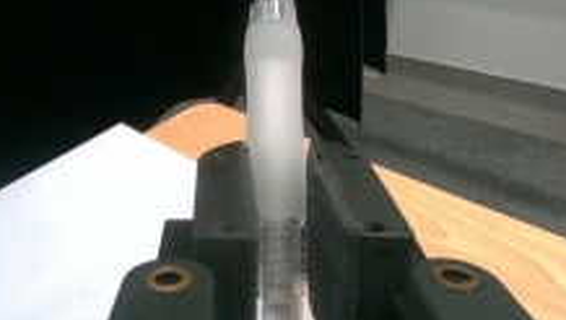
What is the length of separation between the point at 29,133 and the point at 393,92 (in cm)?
123.4

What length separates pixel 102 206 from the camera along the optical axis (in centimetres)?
40.4

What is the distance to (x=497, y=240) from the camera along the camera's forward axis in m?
0.371

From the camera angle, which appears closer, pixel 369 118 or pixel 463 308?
pixel 463 308

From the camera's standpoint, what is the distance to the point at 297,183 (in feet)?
0.311

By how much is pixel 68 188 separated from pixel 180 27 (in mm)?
672

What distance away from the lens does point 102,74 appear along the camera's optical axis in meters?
0.916

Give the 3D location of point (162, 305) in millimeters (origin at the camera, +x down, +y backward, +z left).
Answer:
(17, -64, 14)

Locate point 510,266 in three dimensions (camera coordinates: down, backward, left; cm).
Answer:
(6.4, -35.3, -13.5)

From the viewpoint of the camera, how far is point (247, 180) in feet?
0.299

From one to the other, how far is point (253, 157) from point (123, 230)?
30.8cm

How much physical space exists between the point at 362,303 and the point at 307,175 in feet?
0.087

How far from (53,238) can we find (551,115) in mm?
1510

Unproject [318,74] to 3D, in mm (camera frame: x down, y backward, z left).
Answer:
(-198, -1317, -77)

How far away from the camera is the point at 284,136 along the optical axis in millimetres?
96

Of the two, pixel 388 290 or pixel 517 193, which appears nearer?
pixel 388 290

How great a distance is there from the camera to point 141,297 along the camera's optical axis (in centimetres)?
6.5

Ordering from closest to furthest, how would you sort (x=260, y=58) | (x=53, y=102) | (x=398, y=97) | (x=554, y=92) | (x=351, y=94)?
(x=260, y=58) < (x=53, y=102) < (x=351, y=94) < (x=554, y=92) < (x=398, y=97)

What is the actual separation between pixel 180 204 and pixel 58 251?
0.089 meters

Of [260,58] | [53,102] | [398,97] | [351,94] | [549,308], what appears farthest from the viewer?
[398,97]

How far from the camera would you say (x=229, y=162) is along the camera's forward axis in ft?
0.313

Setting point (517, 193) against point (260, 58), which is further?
point (517, 193)

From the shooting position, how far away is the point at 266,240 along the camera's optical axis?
9.2cm
